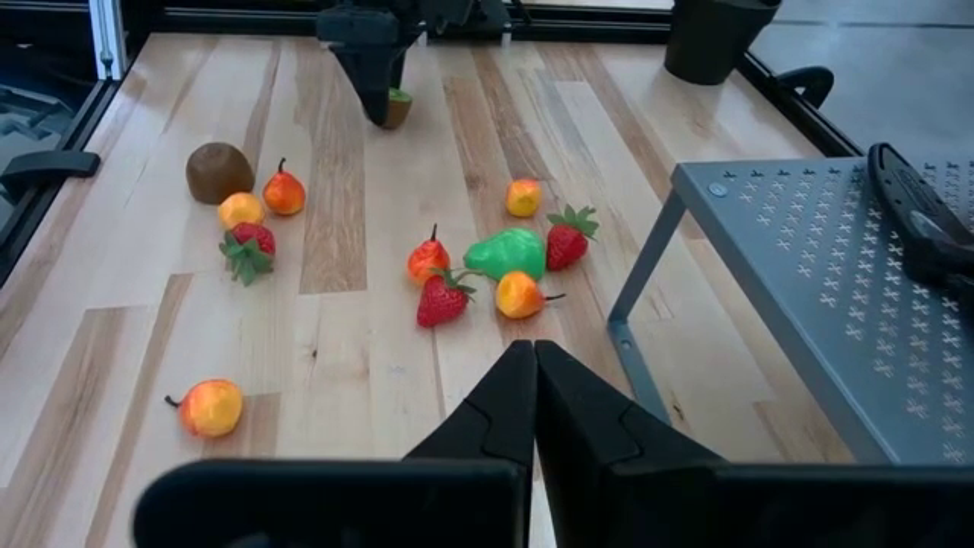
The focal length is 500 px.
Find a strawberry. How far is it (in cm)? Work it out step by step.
Pixel: (572, 229)
Edge pixels: (572, 209), (572, 262)
Size in pixels = 262 - 209 = 53 px
Physical size ≈ 4.1 cm
Depth = focal length × physical size / size in pixels = 500 × 4.1 / 53 = 38.7 cm
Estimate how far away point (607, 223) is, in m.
0.425
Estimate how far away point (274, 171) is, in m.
0.425
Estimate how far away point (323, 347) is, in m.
0.316
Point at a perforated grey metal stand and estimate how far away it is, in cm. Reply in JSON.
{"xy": [868, 328], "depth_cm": 19.2}
